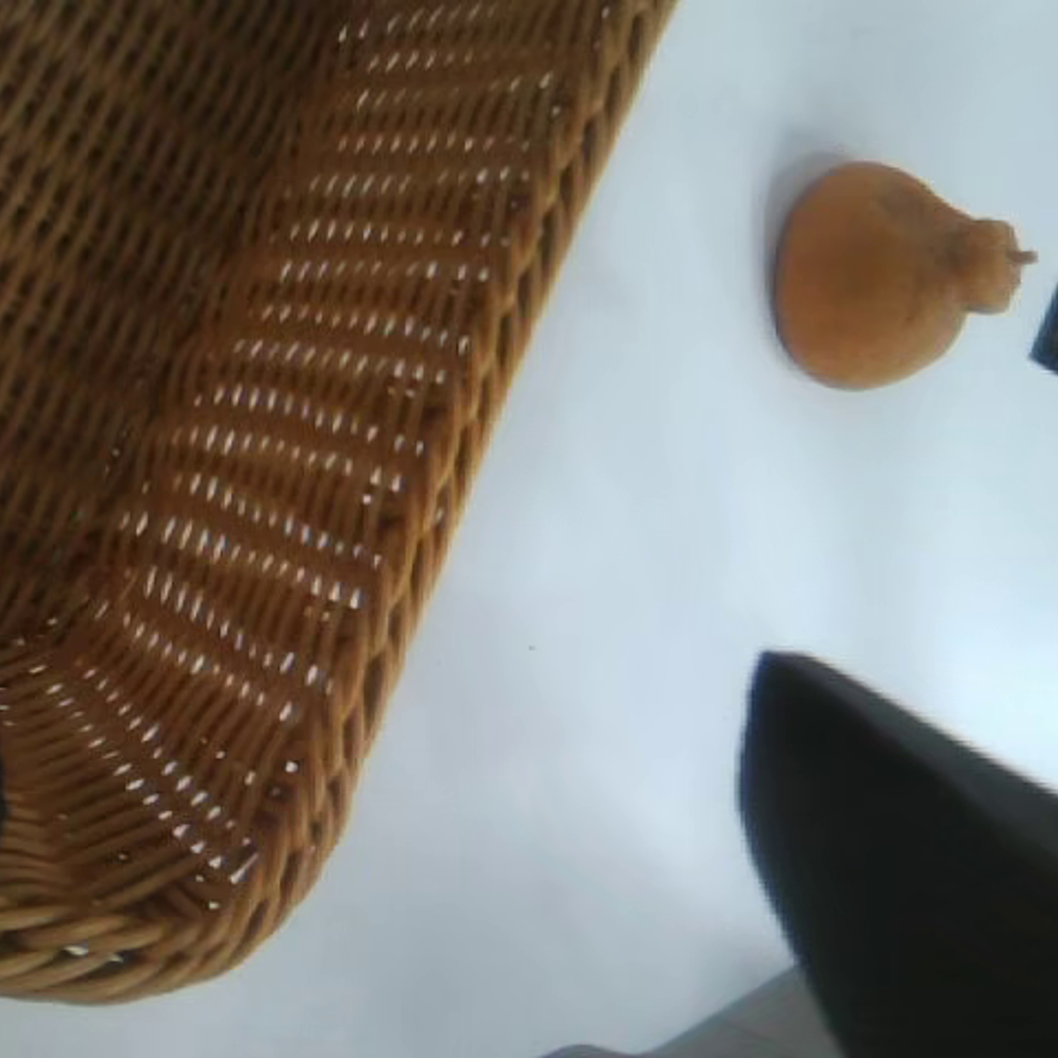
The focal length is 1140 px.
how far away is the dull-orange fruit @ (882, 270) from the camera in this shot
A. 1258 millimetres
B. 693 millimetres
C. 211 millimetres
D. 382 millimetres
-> D.
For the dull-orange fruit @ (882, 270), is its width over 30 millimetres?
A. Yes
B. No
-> A.
